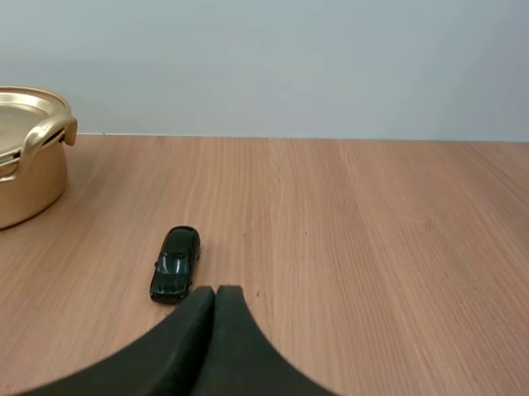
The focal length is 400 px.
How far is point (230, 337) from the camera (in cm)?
8.3
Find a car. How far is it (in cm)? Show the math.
Pixel: (176, 264)
Edge pixels: (156, 260), (194, 269)
Span in pixels = sqrt((194 - 156)^2 + (269 - 260)^2) = 39 px
Actual span: about 2.8 cm
Depth = focal length * actual span / span in pixels = 400 * 2.8 / 39 = 28.7 cm
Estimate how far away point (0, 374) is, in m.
0.227
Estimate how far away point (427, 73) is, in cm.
44.2
